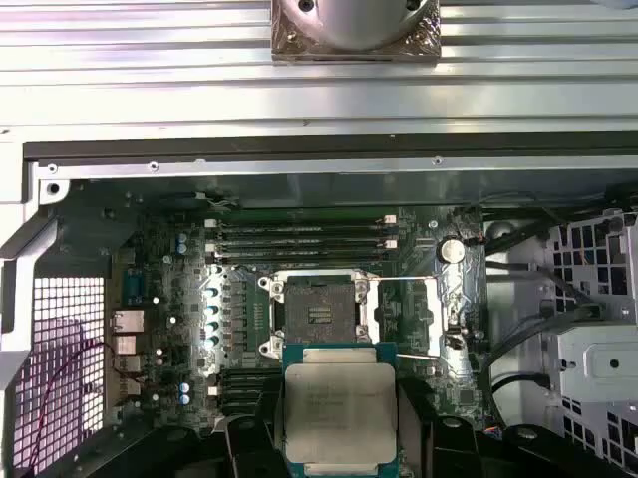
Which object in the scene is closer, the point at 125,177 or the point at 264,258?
the point at 125,177

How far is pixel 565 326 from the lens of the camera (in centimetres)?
26.1

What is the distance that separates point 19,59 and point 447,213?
1.380 ft

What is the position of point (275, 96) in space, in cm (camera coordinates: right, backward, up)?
(-3.9, -37.5, 14.0)

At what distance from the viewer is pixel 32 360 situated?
220 mm

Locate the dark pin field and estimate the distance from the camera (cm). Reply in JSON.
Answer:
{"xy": [316, 316], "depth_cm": 32.9}

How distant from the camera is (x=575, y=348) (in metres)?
0.252

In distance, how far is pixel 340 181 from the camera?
257 mm

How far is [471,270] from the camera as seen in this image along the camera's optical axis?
0.338m

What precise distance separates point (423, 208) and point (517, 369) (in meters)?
0.165

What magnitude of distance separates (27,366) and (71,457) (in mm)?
78

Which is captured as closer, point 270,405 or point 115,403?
point 270,405

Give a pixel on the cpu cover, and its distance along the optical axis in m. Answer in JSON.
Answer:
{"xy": [409, 314], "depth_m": 0.334}

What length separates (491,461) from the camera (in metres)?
0.105

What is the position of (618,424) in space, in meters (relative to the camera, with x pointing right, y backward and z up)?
(0.211, -0.273, -0.127)

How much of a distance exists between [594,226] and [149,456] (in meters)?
0.323

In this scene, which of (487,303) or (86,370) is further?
(487,303)

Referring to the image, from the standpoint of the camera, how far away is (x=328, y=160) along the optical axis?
19.2 centimetres

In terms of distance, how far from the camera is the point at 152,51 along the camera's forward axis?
37.5cm
